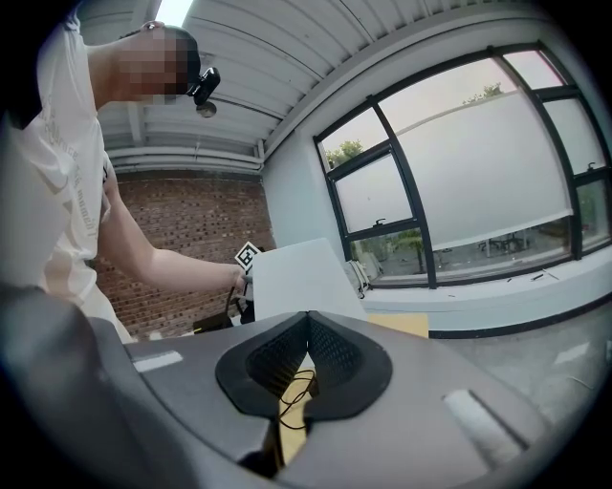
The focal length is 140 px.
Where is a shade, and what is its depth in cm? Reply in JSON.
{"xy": [295, 278], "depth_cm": 21.1}
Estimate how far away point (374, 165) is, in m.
1.407
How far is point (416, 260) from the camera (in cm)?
129.1
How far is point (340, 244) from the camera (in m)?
1.767
